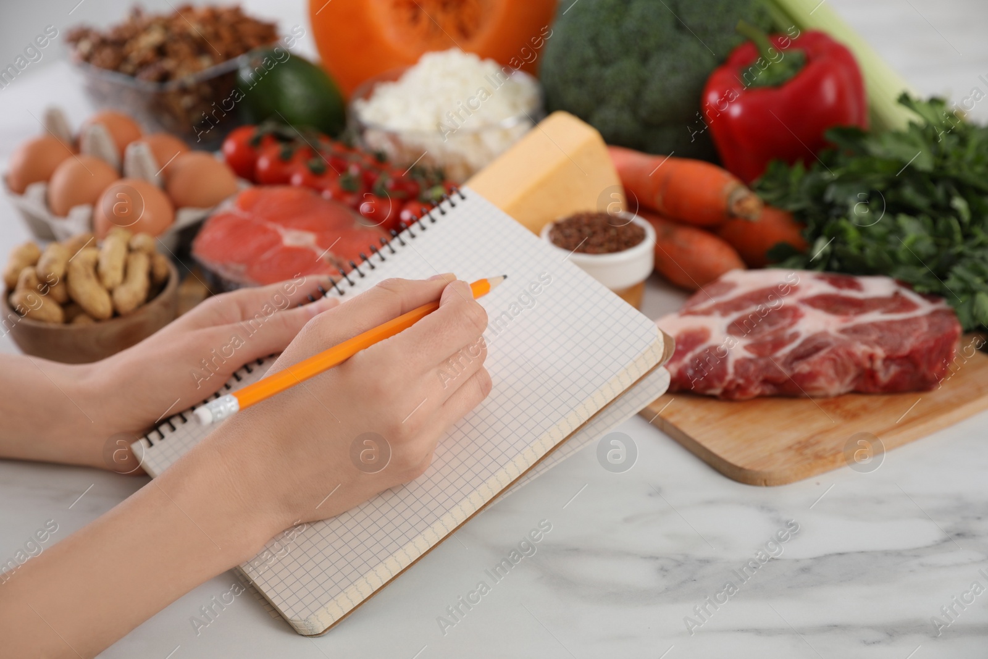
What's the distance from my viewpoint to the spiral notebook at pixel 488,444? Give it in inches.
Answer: 20.7 inches
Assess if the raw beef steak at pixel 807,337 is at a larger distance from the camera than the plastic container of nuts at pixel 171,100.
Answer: no
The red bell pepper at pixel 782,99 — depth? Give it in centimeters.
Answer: 72.1 centimeters
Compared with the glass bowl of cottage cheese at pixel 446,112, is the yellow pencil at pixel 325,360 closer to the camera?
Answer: yes
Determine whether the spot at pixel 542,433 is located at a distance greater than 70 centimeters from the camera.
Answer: no
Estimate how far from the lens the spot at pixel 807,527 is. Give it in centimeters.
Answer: 53.5 centimeters
